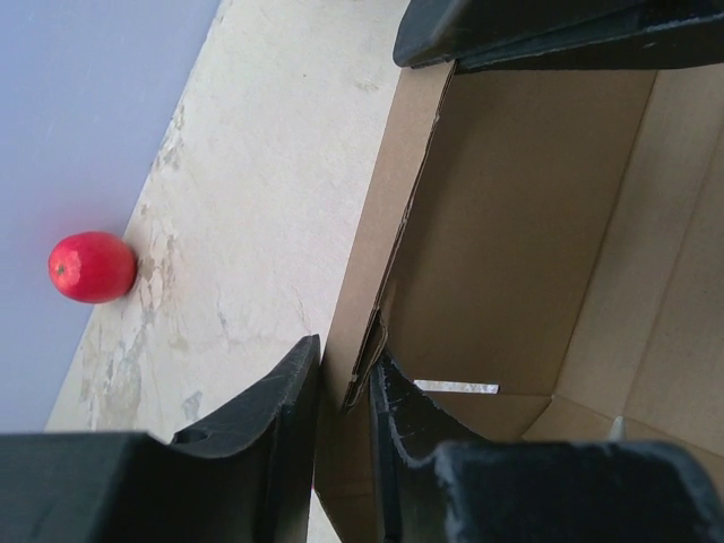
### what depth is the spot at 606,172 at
The depth is 8 inches.

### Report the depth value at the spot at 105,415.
19 inches from the camera.

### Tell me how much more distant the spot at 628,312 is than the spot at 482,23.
About 5 inches further away.

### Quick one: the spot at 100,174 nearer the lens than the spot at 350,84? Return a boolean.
False

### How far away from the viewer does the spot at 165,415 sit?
16 inches.

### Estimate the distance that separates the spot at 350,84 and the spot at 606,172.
Best guess: 8 inches.

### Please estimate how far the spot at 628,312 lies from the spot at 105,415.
Best guess: 20 inches.

